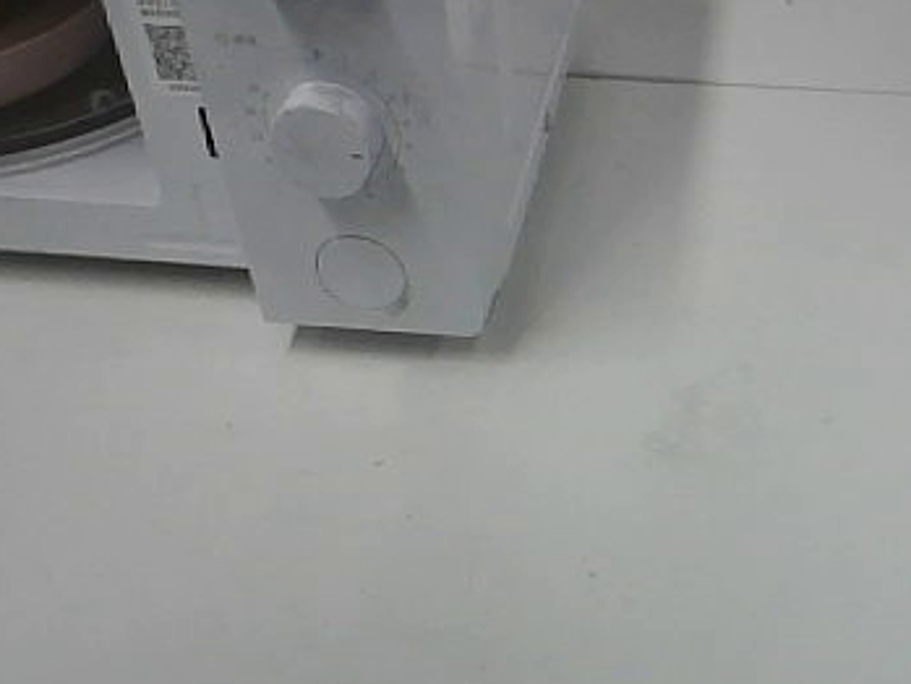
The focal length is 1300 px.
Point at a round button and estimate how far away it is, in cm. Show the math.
Position in the image: (358, 270)
Endpoints: (319, 272), (405, 272)
Size in pixels = 405 - 319 = 86 px
True size ≈ 3.4 cm
Depth = focal length · true size / size in pixels = 1300 · 3.4 / 86 = 51.4 cm
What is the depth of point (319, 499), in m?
0.486
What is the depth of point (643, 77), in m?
0.695
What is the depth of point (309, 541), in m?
0.471
